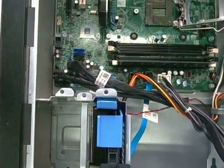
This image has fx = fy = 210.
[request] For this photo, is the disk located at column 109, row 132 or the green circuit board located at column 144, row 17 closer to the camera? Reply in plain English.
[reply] Of the disk located at column 109, row 132 and the green circuit board located at column 144, row 17, the shallower in depth is the disk.
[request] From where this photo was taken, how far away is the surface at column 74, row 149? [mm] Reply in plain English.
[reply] The distance between the camera and the surface at column 74, row 149 comes out to 314 millimeters.
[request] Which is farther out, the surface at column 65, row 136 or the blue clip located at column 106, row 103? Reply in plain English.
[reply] Between the surface at column 65, row 136 and the blue clip located at column 106, row 103, the one lying at greater depth is the surface at column 65, row 136.
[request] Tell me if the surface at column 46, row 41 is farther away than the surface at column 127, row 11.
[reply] No
